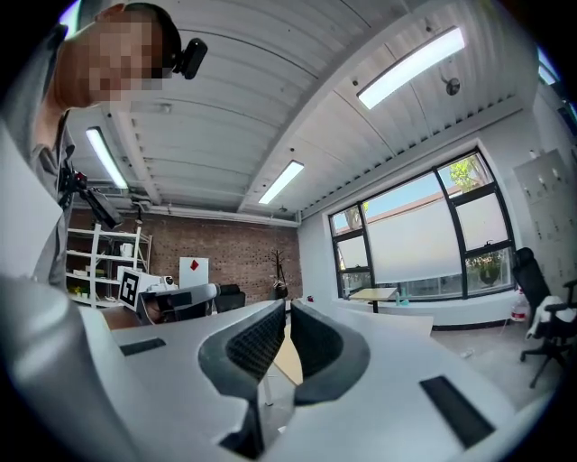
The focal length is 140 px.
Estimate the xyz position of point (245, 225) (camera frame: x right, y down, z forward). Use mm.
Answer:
(-1097, -232, 3452)

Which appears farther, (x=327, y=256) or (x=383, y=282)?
(x=327, y=256)

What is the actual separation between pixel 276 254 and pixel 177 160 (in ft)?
9.309

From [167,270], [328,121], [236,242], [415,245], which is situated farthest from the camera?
[236,242]

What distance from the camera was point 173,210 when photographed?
7.529ft

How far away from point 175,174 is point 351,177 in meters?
3.273

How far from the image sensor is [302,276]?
156.20 inches

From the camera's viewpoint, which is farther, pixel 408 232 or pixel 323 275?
pixel 323 275

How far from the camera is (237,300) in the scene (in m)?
2.006

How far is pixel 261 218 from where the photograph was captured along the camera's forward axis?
3338 millimetres

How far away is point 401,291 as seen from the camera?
2.020 meters

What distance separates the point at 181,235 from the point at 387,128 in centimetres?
415.0

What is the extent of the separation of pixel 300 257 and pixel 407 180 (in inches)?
129.83

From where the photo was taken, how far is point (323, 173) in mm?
2369

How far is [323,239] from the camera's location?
339.4 centimetres

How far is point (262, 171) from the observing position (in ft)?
6.340

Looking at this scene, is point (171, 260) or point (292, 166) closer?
point (292, 166)

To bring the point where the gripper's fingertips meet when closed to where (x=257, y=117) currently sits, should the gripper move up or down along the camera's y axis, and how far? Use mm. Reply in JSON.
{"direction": "up", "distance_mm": 1379}

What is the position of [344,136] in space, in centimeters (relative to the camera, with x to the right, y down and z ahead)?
(77.4, -132.7, 155.5)

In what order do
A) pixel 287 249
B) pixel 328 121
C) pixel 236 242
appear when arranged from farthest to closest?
pixel 287 249 > pixel 236 242 > pixel 328 121

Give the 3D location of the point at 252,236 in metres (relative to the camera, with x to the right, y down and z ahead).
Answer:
(-0.911, 0.072, 3.485)

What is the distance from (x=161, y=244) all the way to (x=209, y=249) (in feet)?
3.499

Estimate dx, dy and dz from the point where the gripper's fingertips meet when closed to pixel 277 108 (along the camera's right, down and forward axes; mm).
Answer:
(-111, -1425, 1079)

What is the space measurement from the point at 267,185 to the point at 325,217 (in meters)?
1.748

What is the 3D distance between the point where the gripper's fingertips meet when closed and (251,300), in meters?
3.469

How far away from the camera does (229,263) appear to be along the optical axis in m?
3.011

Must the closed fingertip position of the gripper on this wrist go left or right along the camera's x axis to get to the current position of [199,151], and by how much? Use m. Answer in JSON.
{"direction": "left", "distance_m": 1.232}
